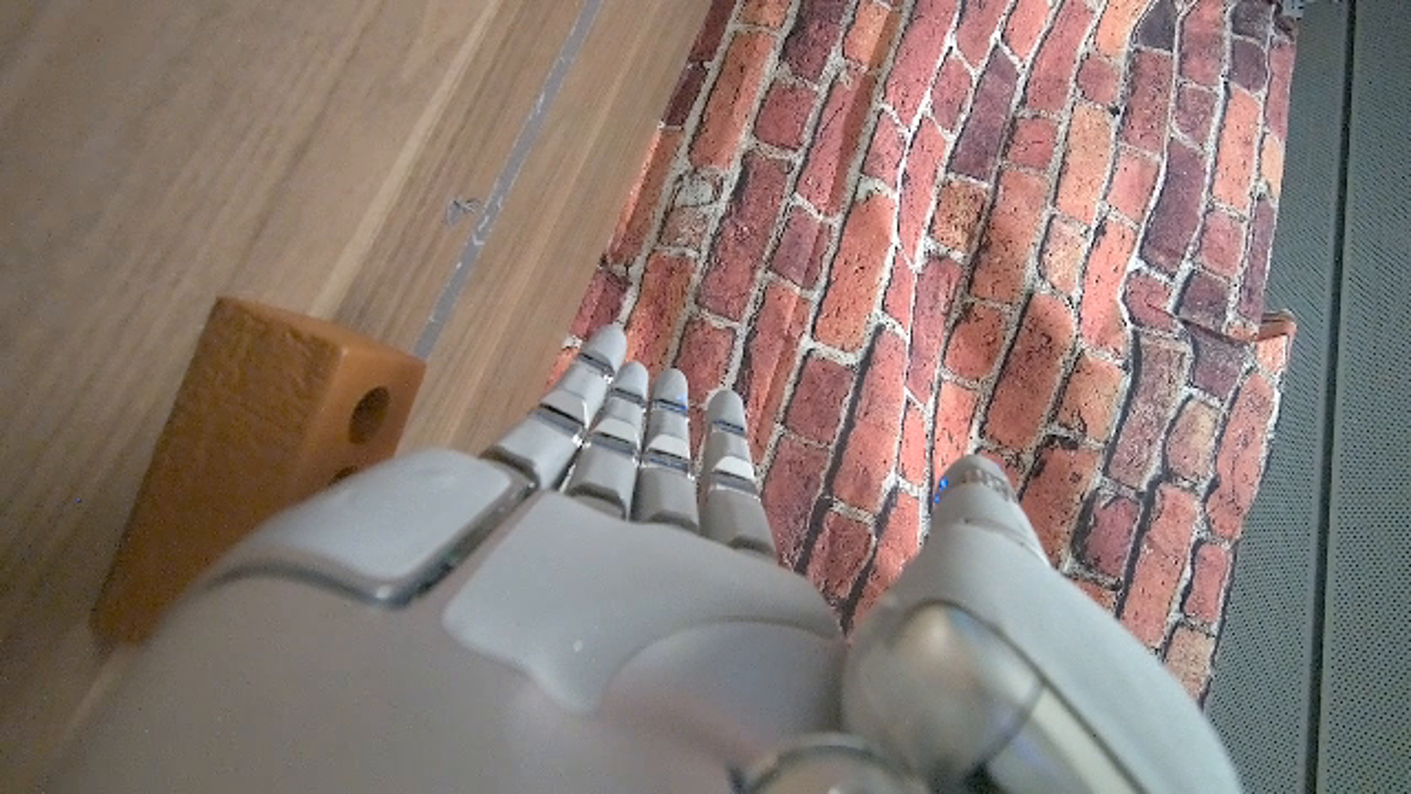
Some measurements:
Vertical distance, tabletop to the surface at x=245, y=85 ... 0 millimetres
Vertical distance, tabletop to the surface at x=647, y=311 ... 70 millimetres
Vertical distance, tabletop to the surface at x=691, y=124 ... 38 millimetres
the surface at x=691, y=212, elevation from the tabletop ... 77 millimetres
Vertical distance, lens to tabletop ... 135 millimetres
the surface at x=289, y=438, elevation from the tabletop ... 33 millimetres
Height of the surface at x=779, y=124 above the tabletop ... 137 millimetres
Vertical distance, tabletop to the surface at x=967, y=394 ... 474 millimetres
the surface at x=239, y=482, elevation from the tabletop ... 24 millimetres
